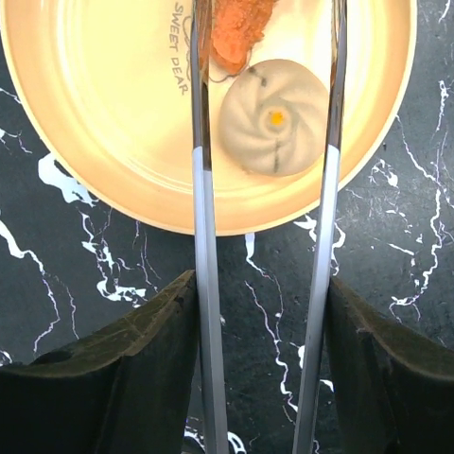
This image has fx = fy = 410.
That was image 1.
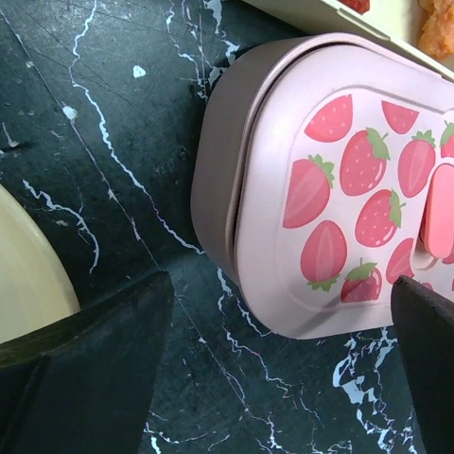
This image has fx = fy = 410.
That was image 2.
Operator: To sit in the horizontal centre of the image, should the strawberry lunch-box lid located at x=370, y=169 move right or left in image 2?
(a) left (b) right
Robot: a
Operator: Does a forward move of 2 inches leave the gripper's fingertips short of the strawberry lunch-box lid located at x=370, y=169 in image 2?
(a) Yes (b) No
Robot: b
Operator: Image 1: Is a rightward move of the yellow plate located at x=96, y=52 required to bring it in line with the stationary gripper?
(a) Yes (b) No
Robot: a
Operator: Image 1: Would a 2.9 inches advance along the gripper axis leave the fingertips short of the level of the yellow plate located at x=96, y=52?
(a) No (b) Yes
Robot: b
